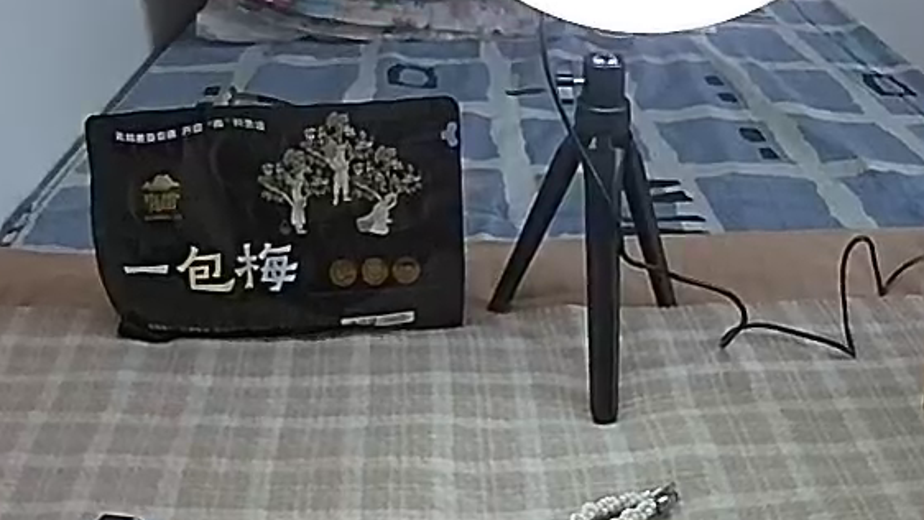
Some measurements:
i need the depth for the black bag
595 mm
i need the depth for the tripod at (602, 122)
572 mm
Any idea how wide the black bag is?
142 mm
